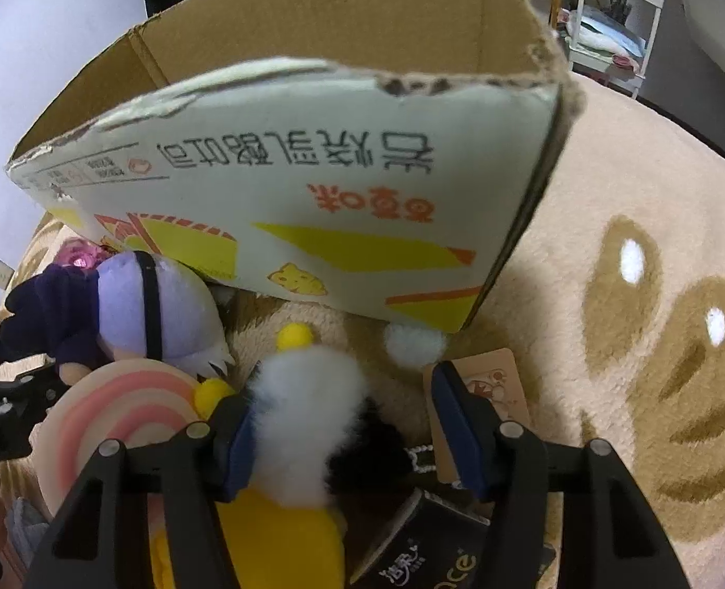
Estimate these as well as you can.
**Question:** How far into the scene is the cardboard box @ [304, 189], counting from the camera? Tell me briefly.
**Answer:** The range from the camera to the cardboard box @ [304, 189] is 6.2cm.

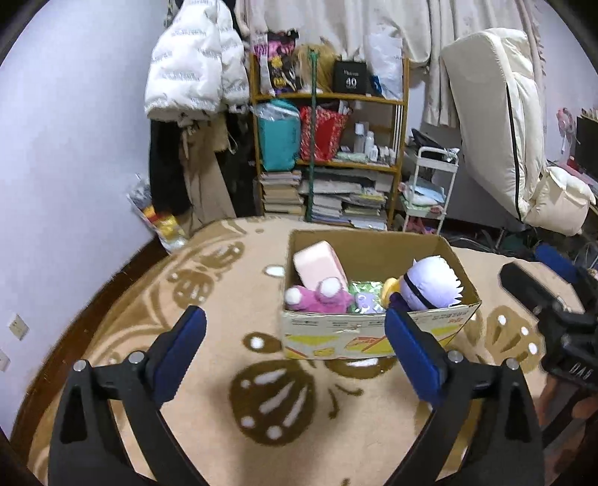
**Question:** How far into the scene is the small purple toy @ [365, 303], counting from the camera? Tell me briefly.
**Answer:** The range from the camera to the small purple toy @ [365, 303] is 30.8cm.

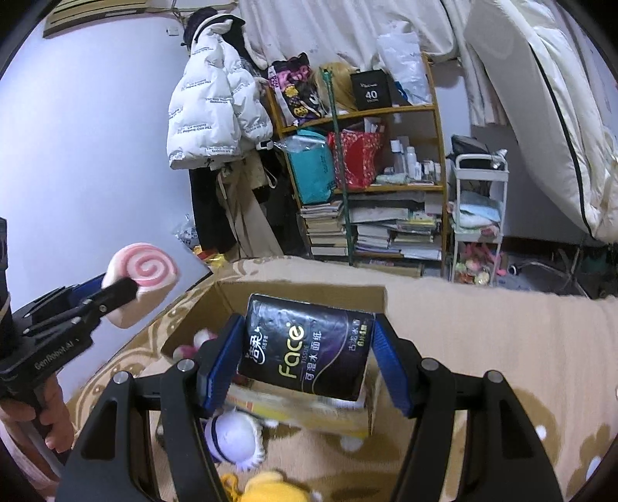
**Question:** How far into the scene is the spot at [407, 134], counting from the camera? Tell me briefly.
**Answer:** The range from the camera to the spot at [407, 134] is 99.1cm.

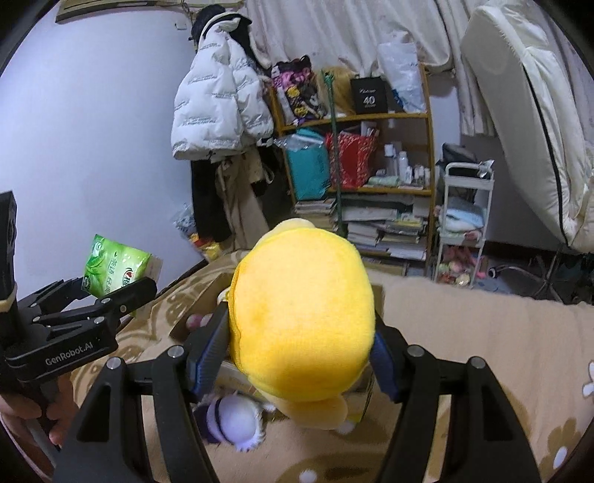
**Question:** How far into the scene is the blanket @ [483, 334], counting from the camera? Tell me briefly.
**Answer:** The range from the camera to the blanket @ [483, 334] is 26.3cm.

